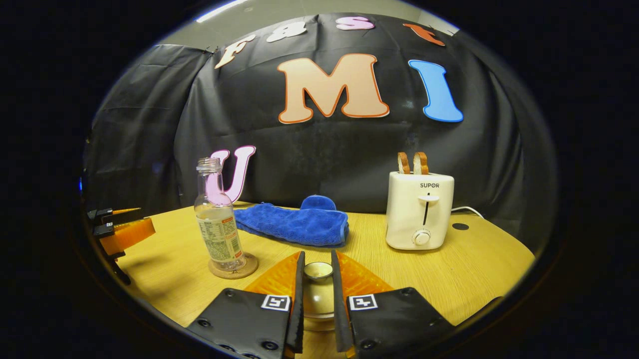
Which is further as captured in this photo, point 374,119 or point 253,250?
point 374,119

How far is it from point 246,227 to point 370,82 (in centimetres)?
64.6

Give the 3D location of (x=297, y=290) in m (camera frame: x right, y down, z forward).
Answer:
(-0.013, 0.068, 0.070)

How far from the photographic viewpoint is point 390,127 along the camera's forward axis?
1.505 feet

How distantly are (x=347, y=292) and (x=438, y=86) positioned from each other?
678 millimetres

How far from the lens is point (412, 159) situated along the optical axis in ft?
1.507

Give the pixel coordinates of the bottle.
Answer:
(218,225)

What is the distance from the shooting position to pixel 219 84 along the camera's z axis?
61.0cm

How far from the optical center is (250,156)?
612 millimetres

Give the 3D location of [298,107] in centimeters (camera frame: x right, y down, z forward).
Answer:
(-7.7, -30.5, 51.0)

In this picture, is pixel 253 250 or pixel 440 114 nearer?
pixel 253 250

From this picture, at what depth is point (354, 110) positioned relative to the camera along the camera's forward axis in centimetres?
47.4

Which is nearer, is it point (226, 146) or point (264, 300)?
point (264, 300)

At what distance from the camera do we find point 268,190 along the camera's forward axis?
636mm

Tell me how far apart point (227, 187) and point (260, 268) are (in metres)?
0.580

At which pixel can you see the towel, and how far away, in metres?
[294, 221], 0.377 metres

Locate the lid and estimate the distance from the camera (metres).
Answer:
[318,270], 0.111 metres

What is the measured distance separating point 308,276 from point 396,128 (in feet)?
1.691

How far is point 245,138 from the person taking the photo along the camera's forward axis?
1.984 feet

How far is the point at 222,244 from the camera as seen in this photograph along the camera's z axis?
0.189m
